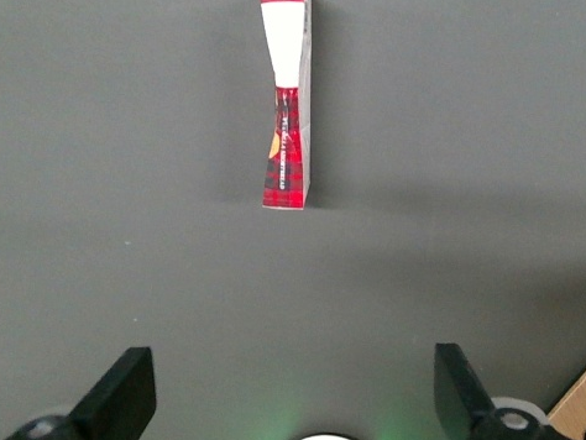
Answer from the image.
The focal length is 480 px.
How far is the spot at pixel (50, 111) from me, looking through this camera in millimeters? ~581 millimeters.
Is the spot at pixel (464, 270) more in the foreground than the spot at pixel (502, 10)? No.
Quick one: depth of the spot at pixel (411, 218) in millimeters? ~565 millimeters.
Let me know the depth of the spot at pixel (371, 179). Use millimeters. ~556 millimeters.
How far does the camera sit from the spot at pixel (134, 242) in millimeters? ~627 millimeters.
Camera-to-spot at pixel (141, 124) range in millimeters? ~571 millimeters.
